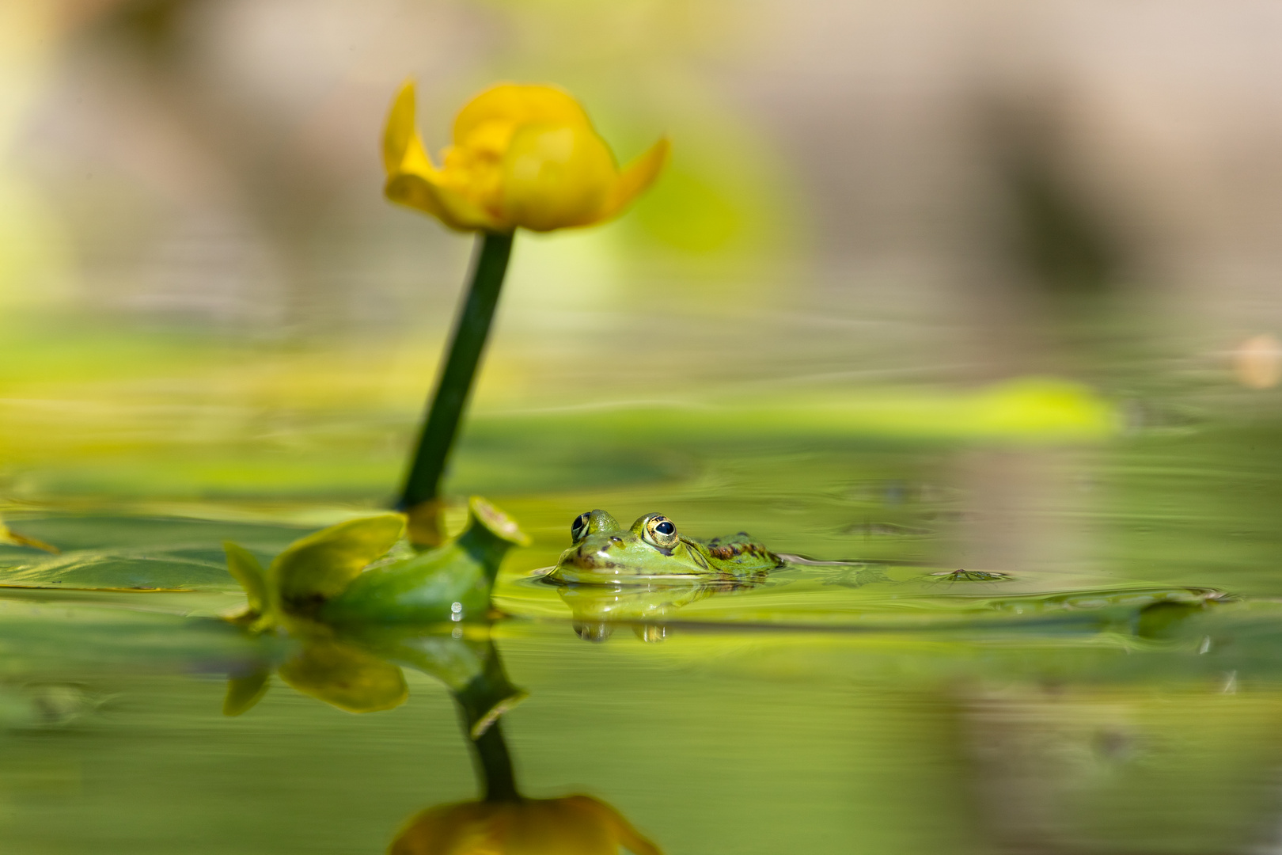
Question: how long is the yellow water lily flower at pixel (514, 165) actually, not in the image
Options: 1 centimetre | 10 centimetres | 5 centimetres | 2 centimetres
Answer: 5 centimetres

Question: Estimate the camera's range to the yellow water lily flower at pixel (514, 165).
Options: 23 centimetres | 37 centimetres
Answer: 37 centimetres

